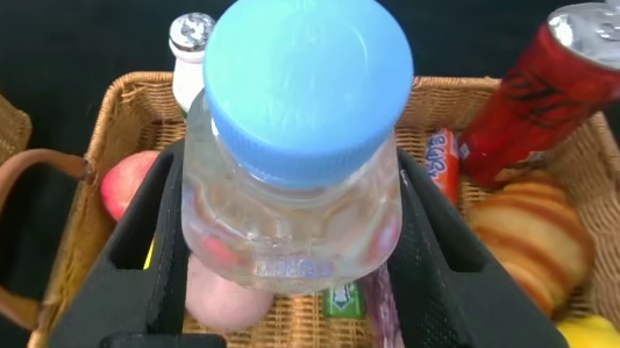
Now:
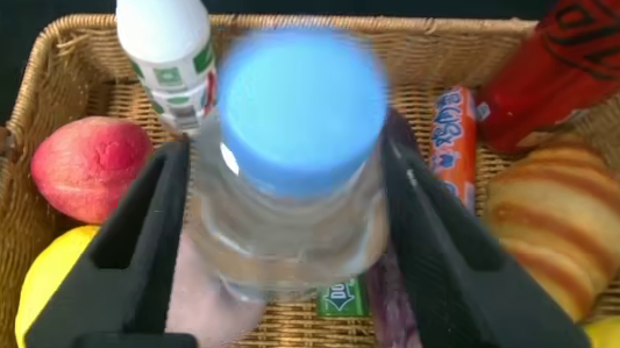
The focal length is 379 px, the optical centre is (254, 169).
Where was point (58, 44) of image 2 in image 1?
[122, 94]
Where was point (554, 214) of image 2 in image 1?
[518, 236]
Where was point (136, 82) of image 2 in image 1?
[179, 122]
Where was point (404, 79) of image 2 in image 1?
[401, 123]
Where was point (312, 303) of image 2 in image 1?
[319, 306]
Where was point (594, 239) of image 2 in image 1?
[551, 256]
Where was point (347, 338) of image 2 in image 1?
[348, 336]
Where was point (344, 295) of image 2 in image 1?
[346, 298]
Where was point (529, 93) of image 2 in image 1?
[497, 137]
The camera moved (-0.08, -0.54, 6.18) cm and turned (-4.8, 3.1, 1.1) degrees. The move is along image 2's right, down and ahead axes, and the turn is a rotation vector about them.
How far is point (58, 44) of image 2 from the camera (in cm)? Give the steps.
Match in image 1: (122, 94)
Lens distortion: small
Without the rotation = (122, 94) rotated by (4.8, -3.1, -1.1) degrees = (94, 61)
Parallax in x = 94 − 58 = 36 px
Pixels from centre = 94 − 254 = -160 px
Depth = (focal length × move right − pixels from centre × move ahead) / parallax = (379 × (-0.08) − (-160) × 6.18) / 36 = (-30.32 − (-988.8)) / 36 = 958.48 / 36 = 26.6 cm
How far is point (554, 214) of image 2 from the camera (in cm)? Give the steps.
Match in image 1: (518, 236)
Lens distortion: small
Without the rotation = (518, 236) rotated by (4.8, -3.1, -1.1) degrees = (487, 197)
Parallax in x = 487 − 554 = -67 px
Pixels from centre = 487 − 254 = 233 px
Depth = (focal length × move right − pixels from centre × move ahead) / parallax = (379 × (-0.08) − 233 × 6.18) / (-67) = (-30.32 − 1439.94) / (-67) = -1470.26 / (-67) = 21.9 cm
